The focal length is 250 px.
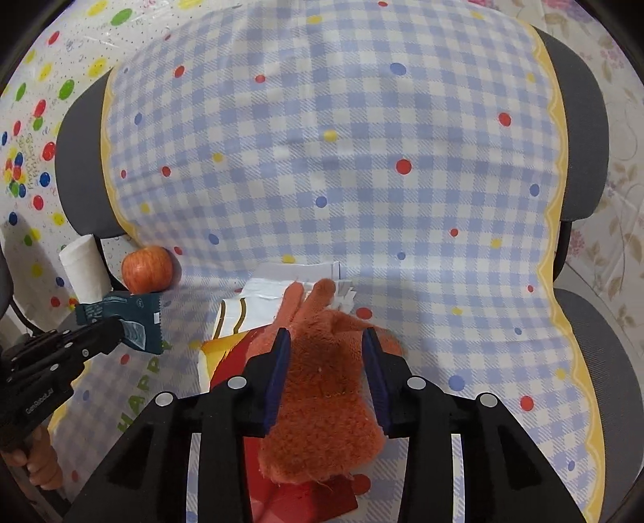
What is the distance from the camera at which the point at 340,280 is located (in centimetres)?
27.2

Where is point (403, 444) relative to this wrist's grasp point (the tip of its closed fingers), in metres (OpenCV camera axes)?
(0.052, 0.079, 0.004)

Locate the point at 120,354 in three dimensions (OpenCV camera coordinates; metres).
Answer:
(-0.242, 0.095, 0.208)

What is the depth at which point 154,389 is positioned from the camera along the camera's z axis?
171 millimetres

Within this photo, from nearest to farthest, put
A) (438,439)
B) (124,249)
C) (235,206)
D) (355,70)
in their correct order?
1. (438,439)
2. (355,70)
3. (235,206)
4. (124,249)

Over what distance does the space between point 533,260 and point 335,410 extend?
0.936 feet

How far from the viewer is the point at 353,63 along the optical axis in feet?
0.546

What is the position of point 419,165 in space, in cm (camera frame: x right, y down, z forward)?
(9.1, -10.4, 21.1)

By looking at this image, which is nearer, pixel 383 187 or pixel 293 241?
pixel 383 187

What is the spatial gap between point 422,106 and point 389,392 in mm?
231

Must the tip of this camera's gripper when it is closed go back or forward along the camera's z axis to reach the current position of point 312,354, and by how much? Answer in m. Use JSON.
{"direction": "forward", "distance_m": 0.020}

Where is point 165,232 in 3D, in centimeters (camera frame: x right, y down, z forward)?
(-21.4, -5.6, 28.2)

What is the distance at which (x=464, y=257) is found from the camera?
251 millimetres

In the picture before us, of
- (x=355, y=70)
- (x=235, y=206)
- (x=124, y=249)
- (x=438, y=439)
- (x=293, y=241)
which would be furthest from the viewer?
(x=124, y=249)

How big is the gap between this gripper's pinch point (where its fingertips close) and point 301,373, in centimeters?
3.1

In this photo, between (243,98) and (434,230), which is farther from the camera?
(434,230)

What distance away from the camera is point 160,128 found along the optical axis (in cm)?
19.2

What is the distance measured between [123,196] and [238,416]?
0.332 m

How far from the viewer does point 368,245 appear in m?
0.270

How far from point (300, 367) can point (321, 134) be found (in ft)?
0.647

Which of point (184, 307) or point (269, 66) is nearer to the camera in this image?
point (269, 66)

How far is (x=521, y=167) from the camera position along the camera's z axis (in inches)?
7.21

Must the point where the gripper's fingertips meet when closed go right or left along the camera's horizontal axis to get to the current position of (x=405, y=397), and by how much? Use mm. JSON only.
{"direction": "right", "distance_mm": 26}

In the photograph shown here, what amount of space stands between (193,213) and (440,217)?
27.4cm

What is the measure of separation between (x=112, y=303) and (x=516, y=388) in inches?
13.14

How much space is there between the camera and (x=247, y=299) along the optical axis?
24.0cm

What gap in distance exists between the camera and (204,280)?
314 mm
